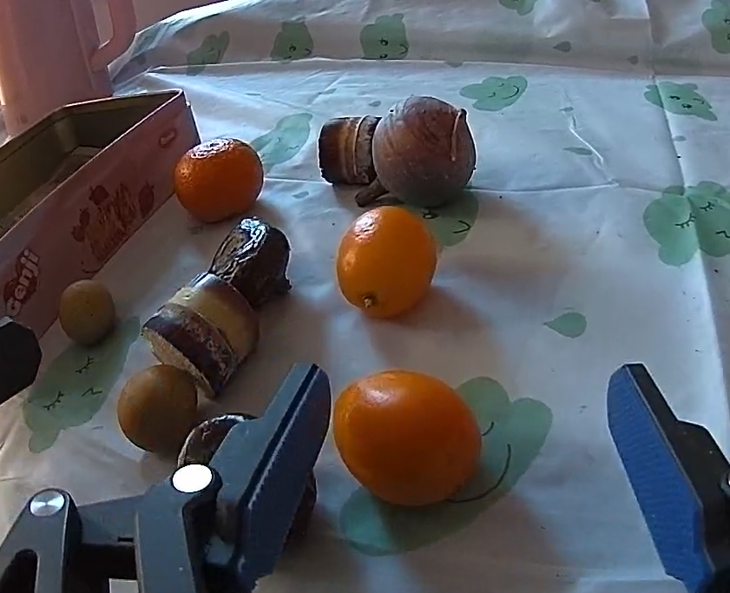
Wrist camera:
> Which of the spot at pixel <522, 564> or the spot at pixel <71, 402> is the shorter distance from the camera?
the spot at pixel <522, 564>
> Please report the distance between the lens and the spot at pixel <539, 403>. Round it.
15cm
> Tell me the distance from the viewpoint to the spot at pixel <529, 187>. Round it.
23cm
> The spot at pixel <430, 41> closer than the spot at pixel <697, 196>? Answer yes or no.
no
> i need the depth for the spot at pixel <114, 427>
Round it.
17cm
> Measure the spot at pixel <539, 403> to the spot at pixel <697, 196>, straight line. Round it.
13cm
